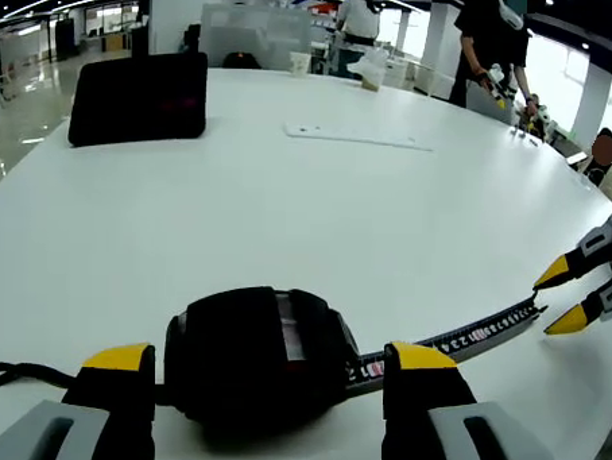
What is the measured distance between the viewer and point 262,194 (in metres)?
0.311

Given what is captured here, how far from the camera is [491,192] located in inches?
17.54

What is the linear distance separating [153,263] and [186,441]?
0.146 meters

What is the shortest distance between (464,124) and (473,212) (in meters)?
0.664

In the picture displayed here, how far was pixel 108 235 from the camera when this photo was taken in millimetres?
223

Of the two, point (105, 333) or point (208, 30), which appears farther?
point (208, 30)

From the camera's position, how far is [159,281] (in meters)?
0.201

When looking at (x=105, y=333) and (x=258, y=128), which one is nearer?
(x=105, y=333)

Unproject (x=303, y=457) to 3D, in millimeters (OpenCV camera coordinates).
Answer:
(3, 133, 128)

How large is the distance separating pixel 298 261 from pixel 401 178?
0.784 feet

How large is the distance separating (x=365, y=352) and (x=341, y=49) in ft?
10.284

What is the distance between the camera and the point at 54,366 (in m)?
0.121

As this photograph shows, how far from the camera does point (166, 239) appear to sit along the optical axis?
235 millimetres

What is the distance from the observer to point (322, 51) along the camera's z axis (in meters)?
2.842

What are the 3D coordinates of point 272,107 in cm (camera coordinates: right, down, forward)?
(-6.7, -26.0, 56.4)

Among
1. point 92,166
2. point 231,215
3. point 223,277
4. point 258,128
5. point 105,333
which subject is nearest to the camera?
point 105,333

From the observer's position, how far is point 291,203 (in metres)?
0.308

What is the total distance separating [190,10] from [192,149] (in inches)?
206.05

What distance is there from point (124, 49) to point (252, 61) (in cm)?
498.8

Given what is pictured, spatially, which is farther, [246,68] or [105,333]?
[246,68]

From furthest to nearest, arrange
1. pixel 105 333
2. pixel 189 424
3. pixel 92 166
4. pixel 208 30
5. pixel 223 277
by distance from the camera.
pixel 208 30
pixel 92 166
pixel 223 277
pixel 105 333
pixel 189 424

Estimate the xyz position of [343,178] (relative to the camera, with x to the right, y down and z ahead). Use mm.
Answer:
(49, -67, 369)

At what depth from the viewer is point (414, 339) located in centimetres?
20.1
